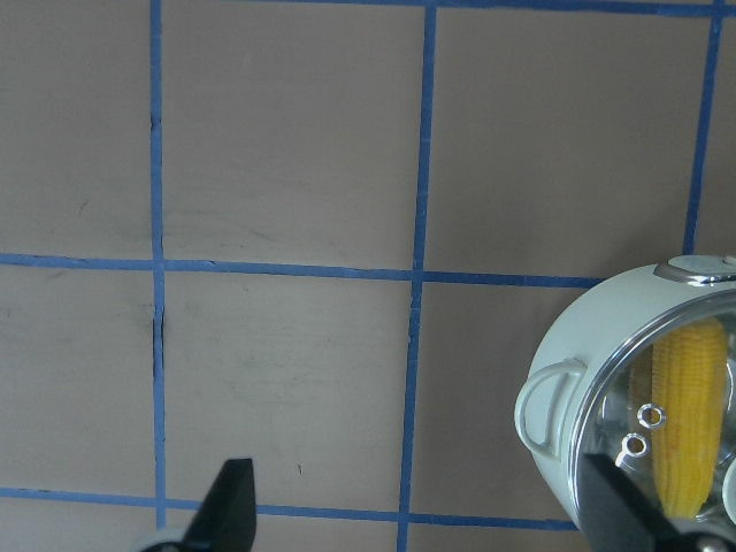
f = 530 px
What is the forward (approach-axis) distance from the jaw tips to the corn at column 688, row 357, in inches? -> 9.1
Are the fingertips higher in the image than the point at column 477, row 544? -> yes
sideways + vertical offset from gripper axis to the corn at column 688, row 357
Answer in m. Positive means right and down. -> (0.222, 0.026)
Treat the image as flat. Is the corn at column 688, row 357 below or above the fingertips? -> above
